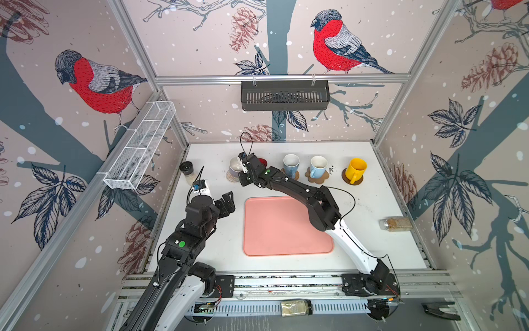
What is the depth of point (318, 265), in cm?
80.2
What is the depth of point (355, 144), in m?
1.223
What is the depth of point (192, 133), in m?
1.228
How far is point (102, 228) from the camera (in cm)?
67.3
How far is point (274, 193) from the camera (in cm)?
74.9
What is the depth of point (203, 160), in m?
1.143
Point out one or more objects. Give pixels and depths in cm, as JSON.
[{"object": "white wire mesh basket", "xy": [123, 174], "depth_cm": 70.3}, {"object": "clear jar with grains", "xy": [391, 224], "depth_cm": 85.5}]
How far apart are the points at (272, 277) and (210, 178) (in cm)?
57.2
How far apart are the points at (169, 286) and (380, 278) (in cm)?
61.3
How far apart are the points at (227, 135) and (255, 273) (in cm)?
77.2
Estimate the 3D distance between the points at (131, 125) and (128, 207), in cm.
32.3
